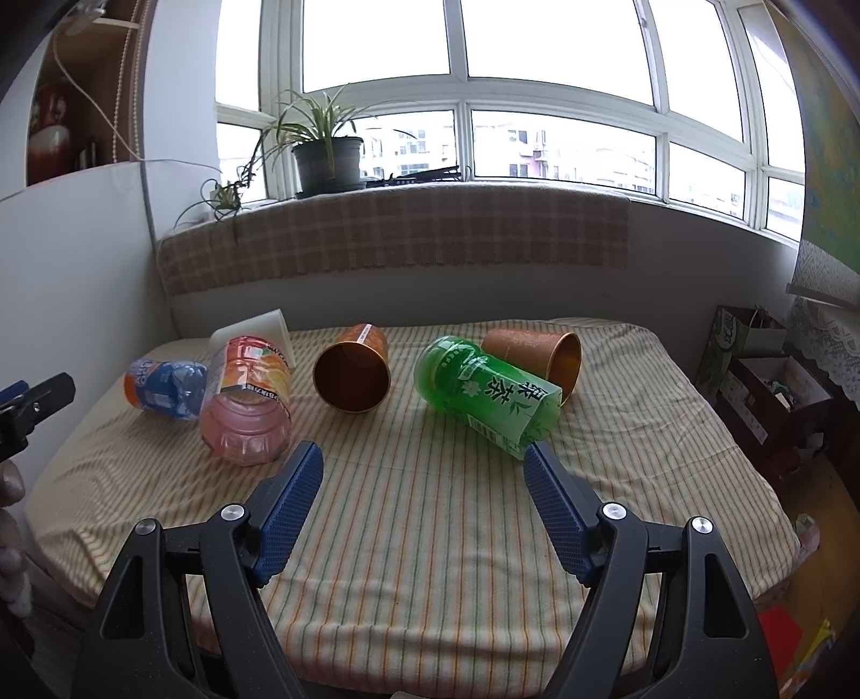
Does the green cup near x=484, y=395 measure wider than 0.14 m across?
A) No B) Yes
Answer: A)
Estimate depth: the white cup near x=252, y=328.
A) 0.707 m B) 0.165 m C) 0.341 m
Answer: C)
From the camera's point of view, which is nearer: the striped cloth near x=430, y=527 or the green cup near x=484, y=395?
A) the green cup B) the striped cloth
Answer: B)
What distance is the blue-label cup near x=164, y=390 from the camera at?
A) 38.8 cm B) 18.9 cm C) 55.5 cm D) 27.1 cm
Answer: D)
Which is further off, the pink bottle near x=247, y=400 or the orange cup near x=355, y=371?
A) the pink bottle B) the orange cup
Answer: B)
